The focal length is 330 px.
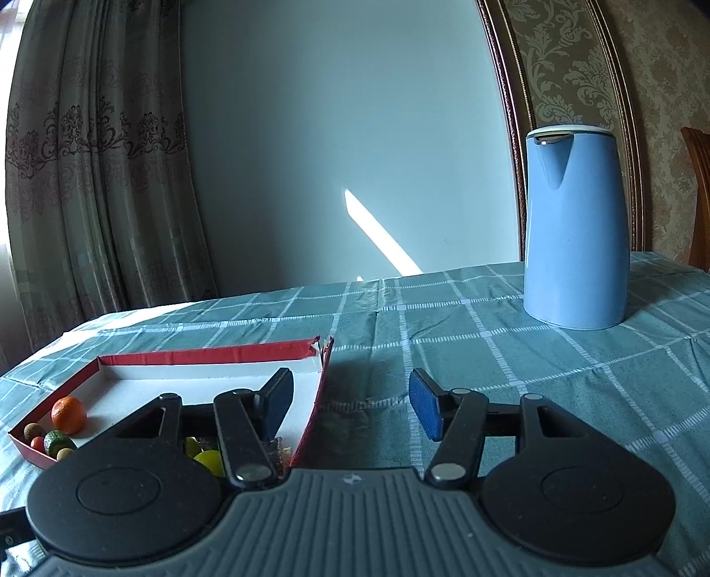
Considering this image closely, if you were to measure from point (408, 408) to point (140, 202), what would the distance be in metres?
1.255

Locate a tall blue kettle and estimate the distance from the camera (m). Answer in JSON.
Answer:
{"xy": [574, 231], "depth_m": 0.293}

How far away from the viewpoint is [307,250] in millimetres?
1190

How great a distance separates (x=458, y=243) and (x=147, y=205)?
114.4 centimetres

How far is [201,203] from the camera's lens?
1279 millimetres

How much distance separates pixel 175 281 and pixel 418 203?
965 millimetres

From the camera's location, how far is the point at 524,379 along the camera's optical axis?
0.825ft

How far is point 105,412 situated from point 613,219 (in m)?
0.588

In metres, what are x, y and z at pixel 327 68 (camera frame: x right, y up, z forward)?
(-0.082, 0.777, 0.947)

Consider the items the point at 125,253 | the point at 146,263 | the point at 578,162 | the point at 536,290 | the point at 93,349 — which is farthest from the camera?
the point at 146,263

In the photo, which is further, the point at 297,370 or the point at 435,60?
the point at 435,60

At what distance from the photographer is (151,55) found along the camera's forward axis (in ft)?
3.048

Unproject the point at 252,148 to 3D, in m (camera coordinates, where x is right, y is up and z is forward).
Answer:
(-0.373, 0.556, 1.133)

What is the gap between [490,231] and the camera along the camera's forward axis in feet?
3.046

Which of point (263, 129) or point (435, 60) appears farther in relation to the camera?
point (263, 129)

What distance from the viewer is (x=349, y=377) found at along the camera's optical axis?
30.6 cm

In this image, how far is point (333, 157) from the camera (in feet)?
3.426

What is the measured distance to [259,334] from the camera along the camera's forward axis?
1.444ft
